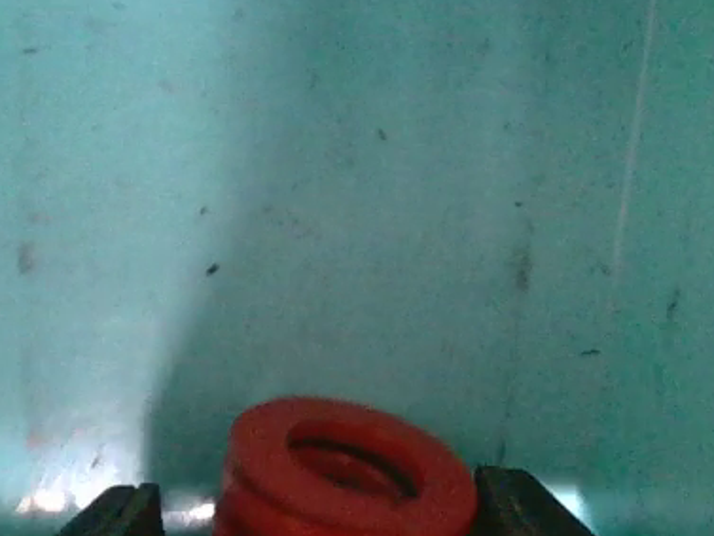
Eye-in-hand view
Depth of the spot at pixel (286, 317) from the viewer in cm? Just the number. 9.9
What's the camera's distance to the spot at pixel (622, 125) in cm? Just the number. 9.8
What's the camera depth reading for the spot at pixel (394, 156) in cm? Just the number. 9.6
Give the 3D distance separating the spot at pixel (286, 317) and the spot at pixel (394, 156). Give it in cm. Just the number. 2.6
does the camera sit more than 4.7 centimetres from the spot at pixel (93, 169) Yes.
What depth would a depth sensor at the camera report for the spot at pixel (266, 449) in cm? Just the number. 8.4
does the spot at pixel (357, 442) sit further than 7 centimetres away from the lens Yes.
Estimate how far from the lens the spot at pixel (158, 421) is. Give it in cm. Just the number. 10.1
